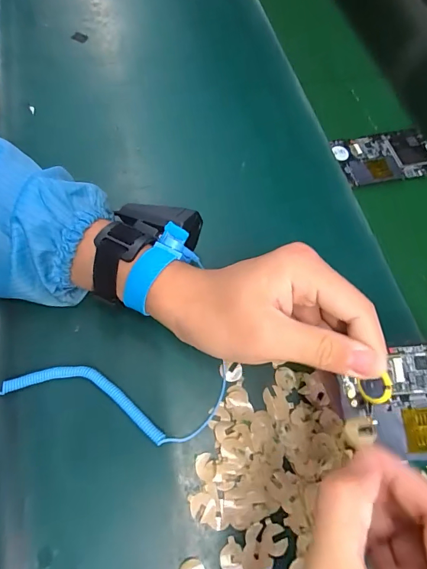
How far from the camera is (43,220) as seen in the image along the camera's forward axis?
0.861 feet

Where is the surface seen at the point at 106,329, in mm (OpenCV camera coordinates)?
(-92, 36, 326)

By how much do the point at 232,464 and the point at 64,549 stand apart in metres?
0.12

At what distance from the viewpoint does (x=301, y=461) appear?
0.31 m

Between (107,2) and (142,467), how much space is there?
1.839 ft

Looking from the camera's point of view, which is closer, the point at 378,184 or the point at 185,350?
the point at 185,350

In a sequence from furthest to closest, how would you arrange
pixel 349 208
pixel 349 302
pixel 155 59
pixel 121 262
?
pixel 155 59 → pixel 349 208 → pixel 121 262 → pixel 349 302

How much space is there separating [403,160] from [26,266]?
41.2 cm

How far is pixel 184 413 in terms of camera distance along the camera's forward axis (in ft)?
1.03

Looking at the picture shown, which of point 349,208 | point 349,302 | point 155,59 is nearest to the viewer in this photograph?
point 349,302

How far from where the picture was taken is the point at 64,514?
28.4cm

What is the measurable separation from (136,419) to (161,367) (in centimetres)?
4.2

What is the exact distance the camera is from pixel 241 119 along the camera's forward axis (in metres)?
0.42

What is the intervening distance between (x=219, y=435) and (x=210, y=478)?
1.14 inches

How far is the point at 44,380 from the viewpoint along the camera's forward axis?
304 mm

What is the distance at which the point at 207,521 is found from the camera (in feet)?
0.96

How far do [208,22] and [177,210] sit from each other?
0.31m

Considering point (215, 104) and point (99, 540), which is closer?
point (99, 540)

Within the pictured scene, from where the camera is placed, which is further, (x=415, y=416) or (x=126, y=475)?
(x=126, y=475)

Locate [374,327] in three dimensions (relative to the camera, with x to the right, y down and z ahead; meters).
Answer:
(0.091, 0.022, 0.232)

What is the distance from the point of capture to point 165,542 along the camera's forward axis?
0.941 feet

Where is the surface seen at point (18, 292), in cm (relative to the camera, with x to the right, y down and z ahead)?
(-15.6, 0.4, 29.8)

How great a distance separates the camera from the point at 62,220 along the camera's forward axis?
0.27 metres
